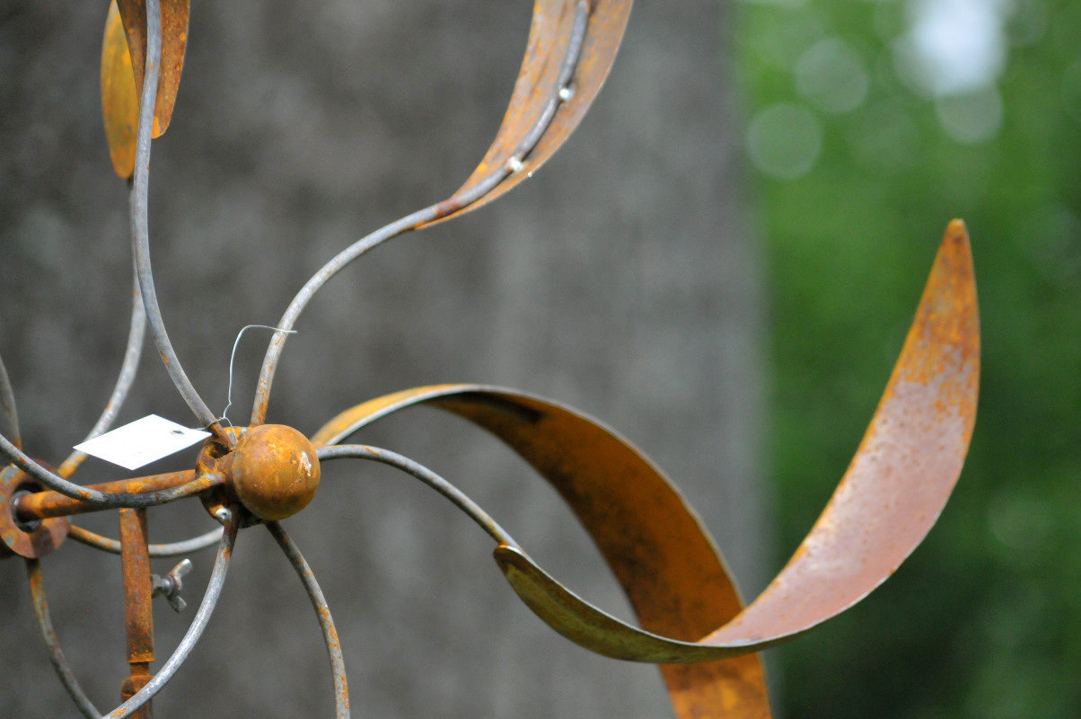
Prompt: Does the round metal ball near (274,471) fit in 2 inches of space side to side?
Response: Yes

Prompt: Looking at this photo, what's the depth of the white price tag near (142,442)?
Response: The depth of the white price tag near (142,442) is 24.5 inches.

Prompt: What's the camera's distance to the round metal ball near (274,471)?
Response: The distance from the camera to the round metal ball near (274,471) comes out to 23.6 inches.

